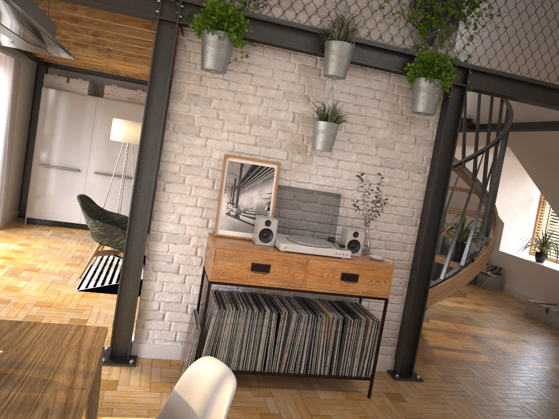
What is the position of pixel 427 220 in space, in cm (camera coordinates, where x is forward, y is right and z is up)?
(378, 116, -25)

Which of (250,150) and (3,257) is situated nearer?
(250,150)

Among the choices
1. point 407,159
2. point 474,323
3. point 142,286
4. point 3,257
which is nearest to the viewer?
point 142,286

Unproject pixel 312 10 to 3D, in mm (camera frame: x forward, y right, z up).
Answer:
(3502, 239, 1296)

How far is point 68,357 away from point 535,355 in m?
4.79

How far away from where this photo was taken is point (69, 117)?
23.1ft

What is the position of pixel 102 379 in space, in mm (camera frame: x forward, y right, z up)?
(3080, -1128, -1214)

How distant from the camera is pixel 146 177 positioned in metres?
3.32

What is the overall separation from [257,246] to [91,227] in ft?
8.11

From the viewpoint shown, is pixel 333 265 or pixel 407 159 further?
pixel 407 159

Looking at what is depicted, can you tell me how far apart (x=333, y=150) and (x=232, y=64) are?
38.4 inches

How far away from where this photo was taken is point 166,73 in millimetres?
3279

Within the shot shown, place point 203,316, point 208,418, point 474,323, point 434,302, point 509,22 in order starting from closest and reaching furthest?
point 208,418, point 203,316, point 434,302, point 509,22, point 474,323

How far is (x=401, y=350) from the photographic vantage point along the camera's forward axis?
3866mm

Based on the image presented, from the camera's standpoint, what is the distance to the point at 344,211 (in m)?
3.72

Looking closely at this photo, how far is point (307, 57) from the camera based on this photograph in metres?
3.53

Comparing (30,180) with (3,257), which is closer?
(3,257)

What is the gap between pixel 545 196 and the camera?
648 centimetres

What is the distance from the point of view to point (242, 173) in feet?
11.3

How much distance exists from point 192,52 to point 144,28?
66cm

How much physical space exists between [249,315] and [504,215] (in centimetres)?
635

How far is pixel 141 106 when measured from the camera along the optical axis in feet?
23.8

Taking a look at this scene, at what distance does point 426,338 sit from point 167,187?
314 centimetres
